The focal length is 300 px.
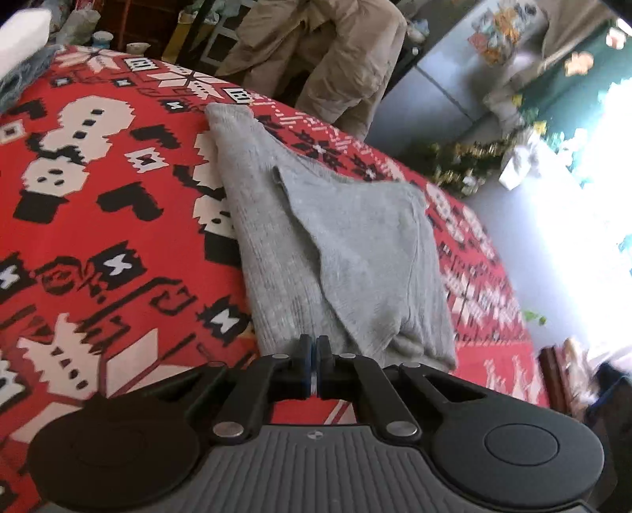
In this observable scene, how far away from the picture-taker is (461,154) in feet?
4.074

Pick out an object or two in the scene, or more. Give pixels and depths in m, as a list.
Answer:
- grey garment (336,252): 0.205 m

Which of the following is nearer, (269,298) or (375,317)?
(269,298)

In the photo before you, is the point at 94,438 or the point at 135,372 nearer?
the point at 94,438

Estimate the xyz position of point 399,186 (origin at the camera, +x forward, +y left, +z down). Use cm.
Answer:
(33.7, -10.2, -10.8)

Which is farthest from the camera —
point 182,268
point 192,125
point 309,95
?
point 309,95

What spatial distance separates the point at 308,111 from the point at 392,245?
83.3 cm

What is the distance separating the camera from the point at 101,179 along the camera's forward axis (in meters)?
0.147

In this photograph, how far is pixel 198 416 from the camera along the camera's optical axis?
6.8cm

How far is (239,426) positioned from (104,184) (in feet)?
0.576

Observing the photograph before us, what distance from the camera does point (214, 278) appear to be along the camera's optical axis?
168 mm

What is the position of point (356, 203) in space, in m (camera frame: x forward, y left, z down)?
(0.267, -0.038, -0.066)

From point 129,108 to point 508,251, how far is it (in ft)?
4.599

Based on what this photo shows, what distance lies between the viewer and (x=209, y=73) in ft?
4.095

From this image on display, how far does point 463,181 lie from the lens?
127.9cm

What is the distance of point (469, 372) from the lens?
274 millimetres

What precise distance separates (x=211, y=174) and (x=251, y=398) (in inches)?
7.24

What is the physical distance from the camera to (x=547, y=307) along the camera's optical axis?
2.966 feet
